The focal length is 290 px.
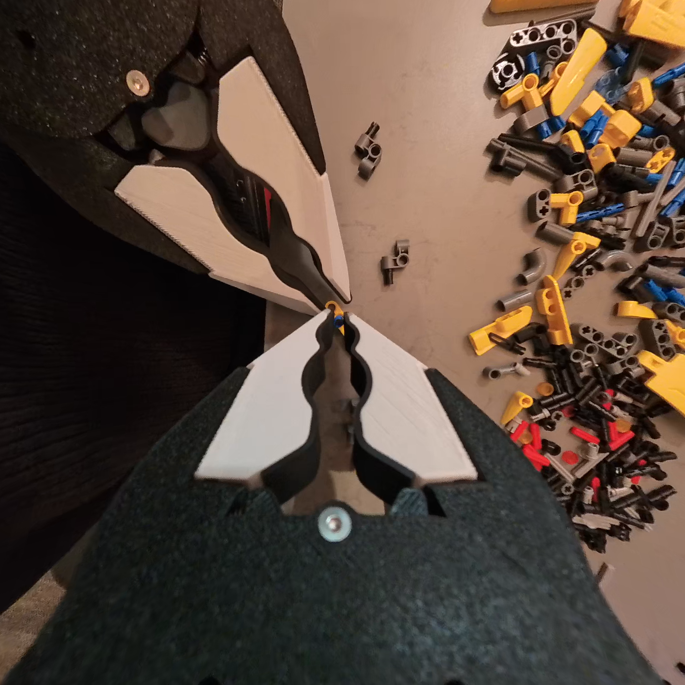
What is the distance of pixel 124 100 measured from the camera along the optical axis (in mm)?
87

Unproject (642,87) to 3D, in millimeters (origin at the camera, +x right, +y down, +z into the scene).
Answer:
(150, -127, 144)

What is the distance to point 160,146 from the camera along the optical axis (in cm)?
11.0

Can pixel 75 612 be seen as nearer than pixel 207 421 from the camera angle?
Yes

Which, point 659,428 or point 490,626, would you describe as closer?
point 490,626

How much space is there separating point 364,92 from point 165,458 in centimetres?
19.5

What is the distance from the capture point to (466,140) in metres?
0.159

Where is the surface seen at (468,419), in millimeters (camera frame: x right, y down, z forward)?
(34, 21, 78)

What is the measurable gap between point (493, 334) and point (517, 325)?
13 millimetres

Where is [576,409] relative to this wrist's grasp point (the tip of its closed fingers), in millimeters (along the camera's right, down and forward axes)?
(139, 54, 18)

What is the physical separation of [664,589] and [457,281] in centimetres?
24.5

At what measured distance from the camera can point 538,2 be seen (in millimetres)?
144

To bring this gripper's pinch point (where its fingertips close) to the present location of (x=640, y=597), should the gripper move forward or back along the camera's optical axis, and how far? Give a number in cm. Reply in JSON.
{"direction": "forward", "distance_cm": 3.8}

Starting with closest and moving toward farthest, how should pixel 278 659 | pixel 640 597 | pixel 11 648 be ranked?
pixel 278 659 < pixel 640 597 < pixel 11 648

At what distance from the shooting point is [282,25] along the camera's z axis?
89mm

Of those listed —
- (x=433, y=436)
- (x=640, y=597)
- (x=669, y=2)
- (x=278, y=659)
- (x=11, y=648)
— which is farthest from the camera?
(x=11, y=648)

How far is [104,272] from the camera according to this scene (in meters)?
0.152

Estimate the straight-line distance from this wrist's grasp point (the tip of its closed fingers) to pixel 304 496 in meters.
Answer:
0.127

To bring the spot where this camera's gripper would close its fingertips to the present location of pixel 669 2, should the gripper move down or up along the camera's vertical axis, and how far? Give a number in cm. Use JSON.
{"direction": "up", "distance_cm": 15.0}

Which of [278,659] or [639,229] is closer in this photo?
[278,659]

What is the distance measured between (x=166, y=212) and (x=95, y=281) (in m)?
0.074

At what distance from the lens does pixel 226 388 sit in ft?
0.288

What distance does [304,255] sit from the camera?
172 mm

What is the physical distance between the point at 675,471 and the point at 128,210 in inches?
12.61

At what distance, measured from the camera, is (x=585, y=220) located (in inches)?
6.22

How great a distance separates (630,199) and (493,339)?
98 millimetres

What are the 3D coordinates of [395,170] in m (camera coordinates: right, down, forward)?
(0.030, -0.098, 0.162)
